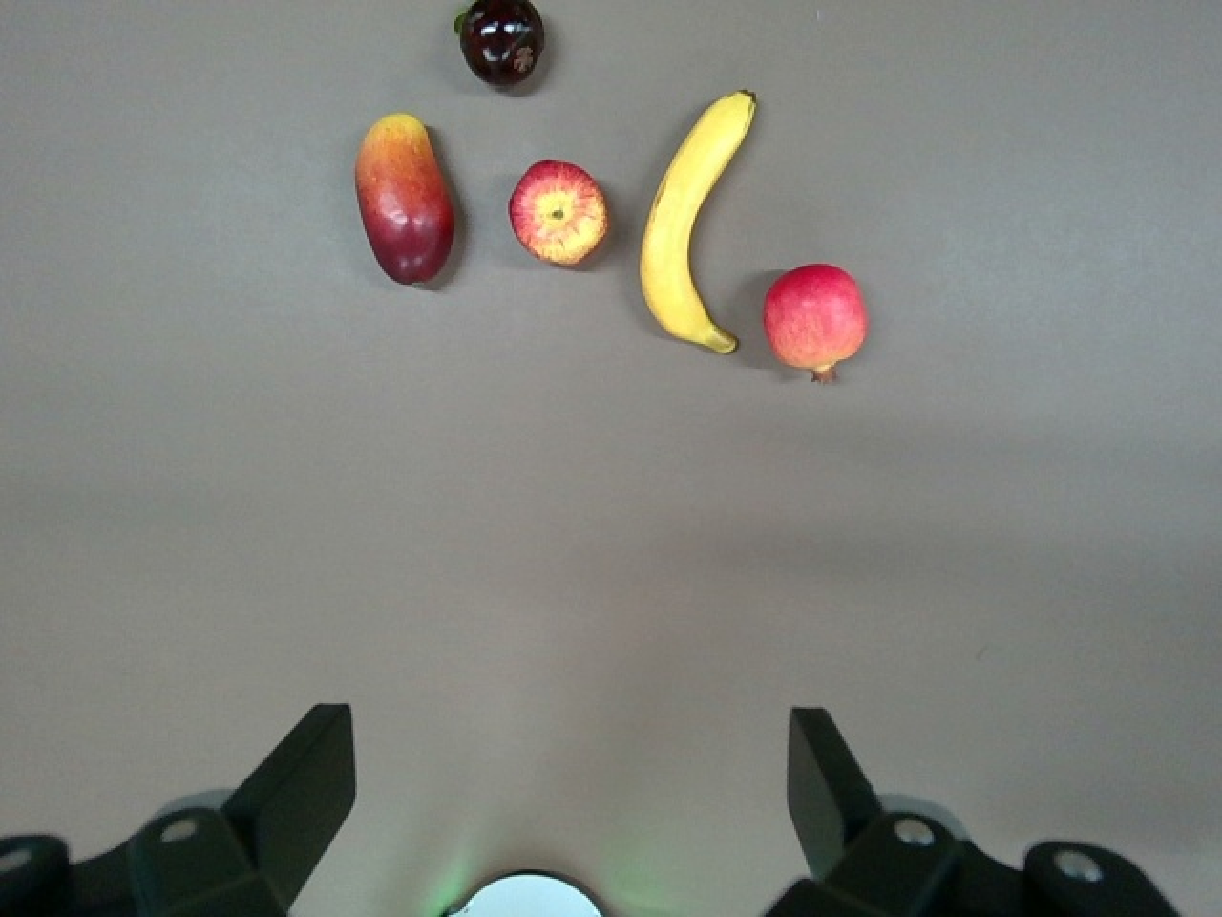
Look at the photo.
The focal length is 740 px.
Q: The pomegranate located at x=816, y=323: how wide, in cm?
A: Approx. 7.8 centimeters.
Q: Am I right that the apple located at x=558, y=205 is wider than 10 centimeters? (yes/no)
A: No.
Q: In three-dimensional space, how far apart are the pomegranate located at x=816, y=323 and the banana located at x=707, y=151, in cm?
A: Approx. 15.0 centimeters.
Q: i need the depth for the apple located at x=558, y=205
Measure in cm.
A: Approx. 52.4 centimeters.
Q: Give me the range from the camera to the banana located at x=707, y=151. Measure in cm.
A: Approx. 54.0 centimeters.
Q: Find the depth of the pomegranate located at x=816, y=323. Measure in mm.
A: Approx. 529 millimeters.
